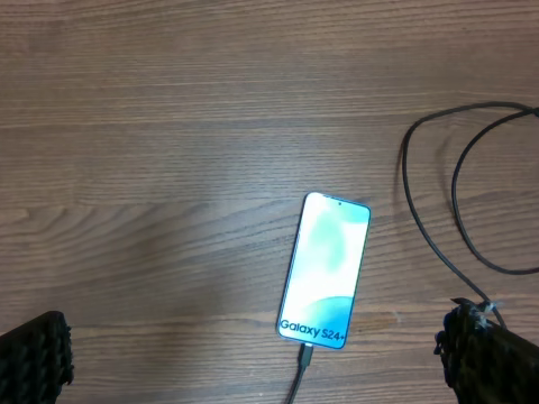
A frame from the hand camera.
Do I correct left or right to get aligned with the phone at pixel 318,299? Right, I think.
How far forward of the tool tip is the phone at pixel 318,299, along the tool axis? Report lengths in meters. 0.234m ahead.
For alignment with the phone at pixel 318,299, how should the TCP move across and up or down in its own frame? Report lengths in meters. It's 0.077m to the right and 0.191m down in the gripper's frame.
